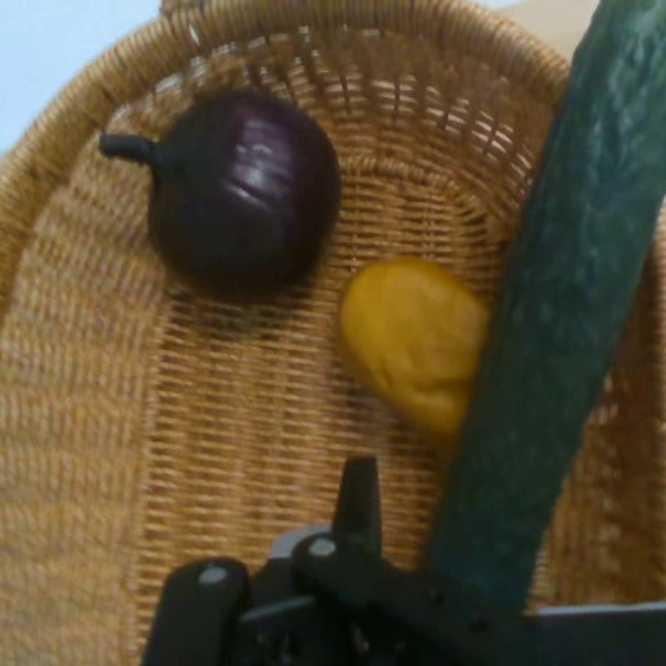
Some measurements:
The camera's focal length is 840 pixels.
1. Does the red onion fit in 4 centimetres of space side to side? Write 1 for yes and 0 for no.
0
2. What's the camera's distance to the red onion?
29.9 centimetres.
